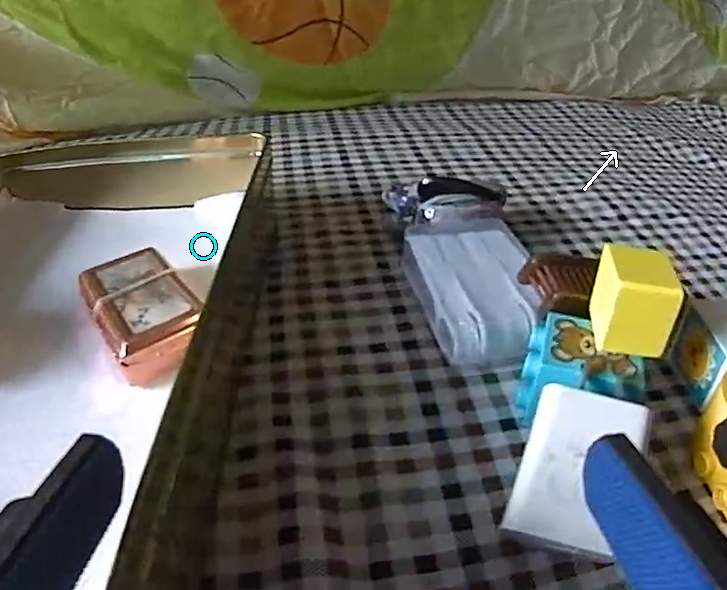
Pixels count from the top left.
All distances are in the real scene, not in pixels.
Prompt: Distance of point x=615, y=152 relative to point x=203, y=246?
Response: Around 13.4in.

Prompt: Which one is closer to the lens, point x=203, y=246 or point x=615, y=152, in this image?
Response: Point x=203, y=246.

